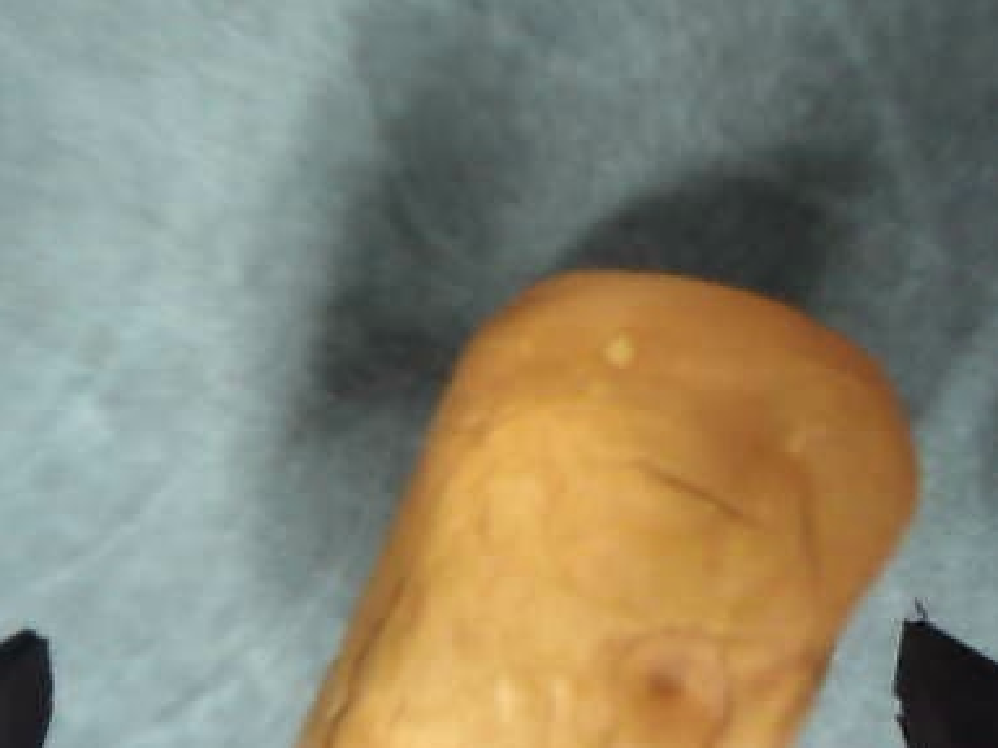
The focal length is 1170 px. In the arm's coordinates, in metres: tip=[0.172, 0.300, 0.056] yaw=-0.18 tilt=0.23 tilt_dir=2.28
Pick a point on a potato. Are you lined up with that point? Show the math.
Potato: at (606, 648)
Spot straight below the gripper: (482, 667)
Gap right in the picture ~ 0.014 m
Gap up in the picture ~ 0.010 m
Picture right, in the arm's axes = (cos(yaw), sin(yaw)) = (cos(-0.18), sin(-0.18)) = (0.984, -0.179)
Picture up, in the arm's axes = (-sin(yaw), cos(yaw)) = (0.179, 0.984)
Move = gap right * picture right + gap up * picture up = 0.014 * (0.984, -0.179) + 0.010 * (0.179, 0.984) = (0.016, 0.007) m
Target = tip + move = (0.172, 0.300) + (0.016, 0.007) = (0.188, 0.307) m
Length of the move = sqrt(0.016**2 + 0.007**2) = 0.017 m
Lined up (within 0.02 m)? 0.017 < 0.02, so yes
